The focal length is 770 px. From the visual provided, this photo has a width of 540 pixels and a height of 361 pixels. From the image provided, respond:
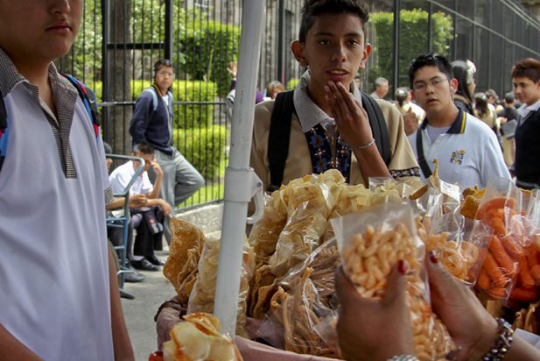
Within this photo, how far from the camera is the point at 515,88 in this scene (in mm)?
8111

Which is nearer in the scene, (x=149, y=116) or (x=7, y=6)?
(x=7, y=6)

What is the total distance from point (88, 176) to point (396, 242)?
94 centimetres

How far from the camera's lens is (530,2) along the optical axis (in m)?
38.7

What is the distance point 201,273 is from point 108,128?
22.8 feet

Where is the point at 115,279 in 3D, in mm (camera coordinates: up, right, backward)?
(-288, -447, -2232)

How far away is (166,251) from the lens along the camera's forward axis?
29.7 feet

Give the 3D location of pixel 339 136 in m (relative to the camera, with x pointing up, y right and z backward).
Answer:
(0.18, 0.28, -3.18)

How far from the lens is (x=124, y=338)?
2.15 m

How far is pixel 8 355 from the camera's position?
1.70m

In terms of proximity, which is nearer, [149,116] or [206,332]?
[206,332]

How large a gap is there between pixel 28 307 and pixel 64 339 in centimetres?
12

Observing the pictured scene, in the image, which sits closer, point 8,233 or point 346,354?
point 346,354

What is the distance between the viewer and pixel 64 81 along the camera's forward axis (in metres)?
2.10

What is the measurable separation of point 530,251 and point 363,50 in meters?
1.39

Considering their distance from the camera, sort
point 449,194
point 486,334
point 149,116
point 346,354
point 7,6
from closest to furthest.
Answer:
point 346,354, point 486,334, point 7,6, point 449,194, point 149,116

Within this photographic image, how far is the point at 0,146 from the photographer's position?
70.4 inches

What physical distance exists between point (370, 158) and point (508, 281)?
37.9 inches

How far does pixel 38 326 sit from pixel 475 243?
1149 mm

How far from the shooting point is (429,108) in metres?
5.56

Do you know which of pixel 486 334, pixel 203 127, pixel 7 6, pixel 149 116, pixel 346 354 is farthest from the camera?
pixel 203 127

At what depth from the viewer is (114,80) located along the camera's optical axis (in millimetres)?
9012

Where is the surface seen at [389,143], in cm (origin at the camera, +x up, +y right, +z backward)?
(16, 50, -327)
